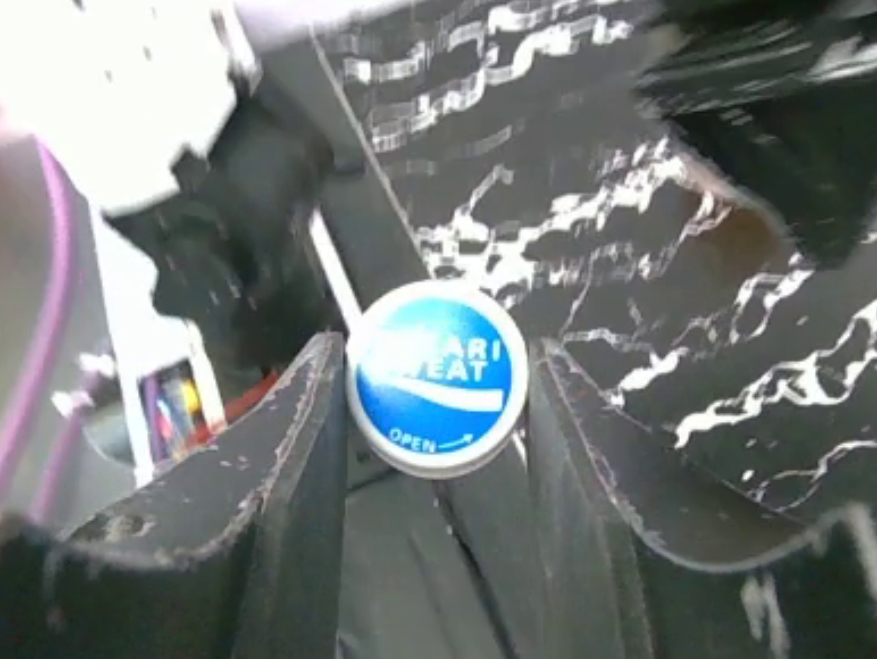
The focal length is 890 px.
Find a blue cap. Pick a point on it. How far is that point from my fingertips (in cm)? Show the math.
Where the fingertips would meet: at (441, 360), depth ≈ 14.9 cm
Blue cap: at (435, 348), depth ≈ 13.8 cm
Ahead = object depth - fingertip depth = 13.8 - 14.9 = -1.1 cm
Right of the fingertips ≈ -0.1 cm
Down from the fingertips ≈ -0.3 cm
Distance = √(ahead² + right² + down²) = √((-1.1)² + (-0.1)² + (-0.3)²) = 1.1 cm
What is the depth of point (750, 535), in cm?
7.0
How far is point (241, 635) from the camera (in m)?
0.060
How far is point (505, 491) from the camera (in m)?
0.397
